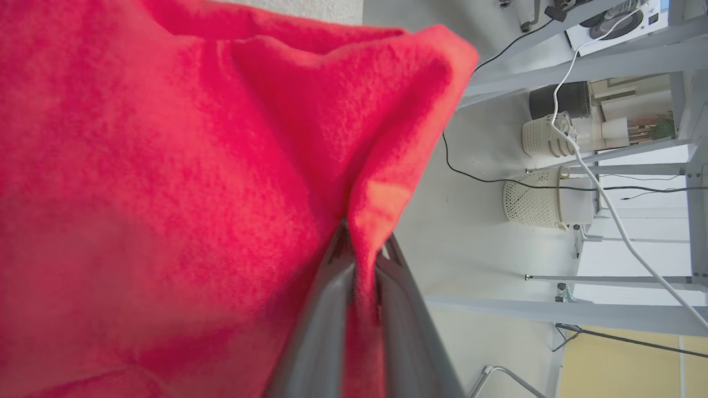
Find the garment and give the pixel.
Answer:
[166,193]

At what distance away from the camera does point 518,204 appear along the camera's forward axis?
149.8 cm

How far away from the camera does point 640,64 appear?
50.2 centimetres
